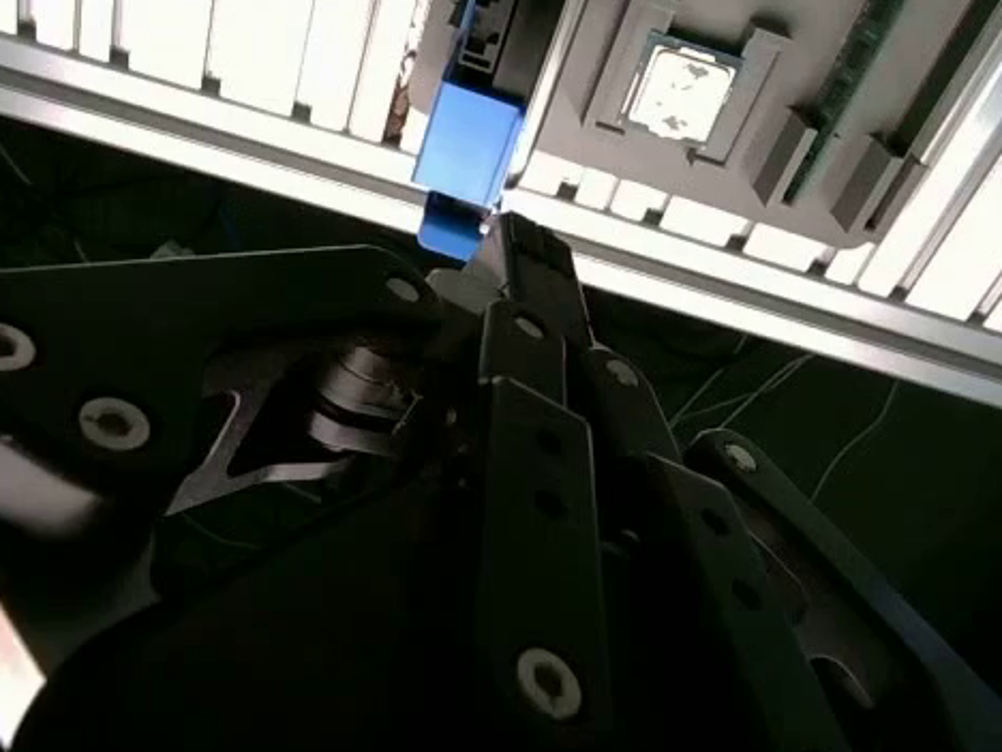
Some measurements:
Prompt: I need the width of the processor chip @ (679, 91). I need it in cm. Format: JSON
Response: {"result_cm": 3.6}

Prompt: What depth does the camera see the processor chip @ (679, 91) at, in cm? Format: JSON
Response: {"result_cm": 32.6}

